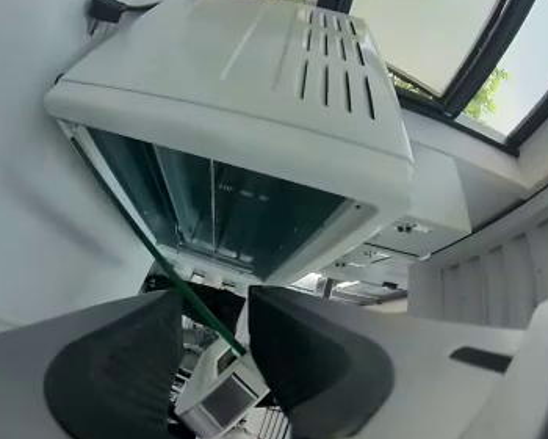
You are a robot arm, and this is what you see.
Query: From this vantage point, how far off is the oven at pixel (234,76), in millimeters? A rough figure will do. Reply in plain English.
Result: Its depth is about 138 millimetres.
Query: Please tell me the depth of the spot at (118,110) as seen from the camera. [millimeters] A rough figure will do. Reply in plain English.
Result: Its depth is about 114 millimetres.
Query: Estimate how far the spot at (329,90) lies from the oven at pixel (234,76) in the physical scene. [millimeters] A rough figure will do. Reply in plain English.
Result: They're about 66 millimetres apart.
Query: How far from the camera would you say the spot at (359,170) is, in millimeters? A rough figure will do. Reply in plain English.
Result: 127 millimetres, roughly.
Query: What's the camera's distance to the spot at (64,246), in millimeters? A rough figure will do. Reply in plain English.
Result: About 209 millimetres.
